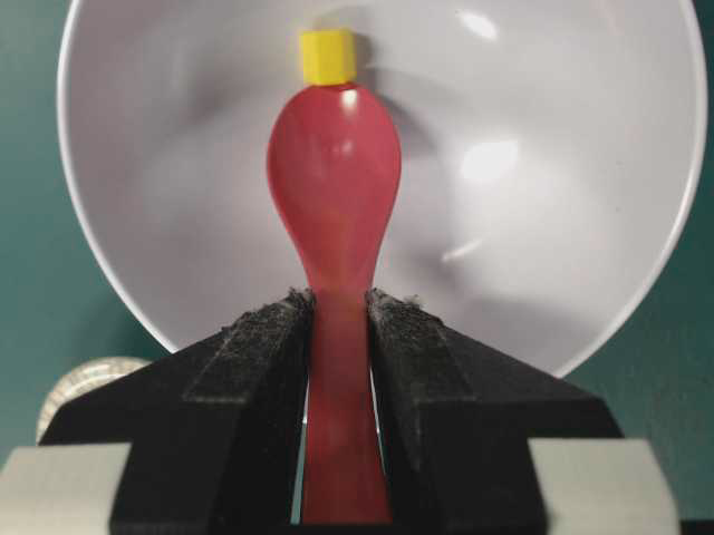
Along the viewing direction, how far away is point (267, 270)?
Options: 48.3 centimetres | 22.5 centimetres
22.5 centimetres

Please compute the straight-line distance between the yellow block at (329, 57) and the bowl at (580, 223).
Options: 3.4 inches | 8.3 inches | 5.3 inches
3.4 inches

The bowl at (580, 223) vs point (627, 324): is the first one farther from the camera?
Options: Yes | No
No

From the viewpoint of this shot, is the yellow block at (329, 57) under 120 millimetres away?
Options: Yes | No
No

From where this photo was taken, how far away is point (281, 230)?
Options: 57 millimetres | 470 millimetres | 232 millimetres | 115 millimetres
232 millimetres

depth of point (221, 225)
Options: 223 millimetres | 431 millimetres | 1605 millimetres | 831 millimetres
223 millimetres

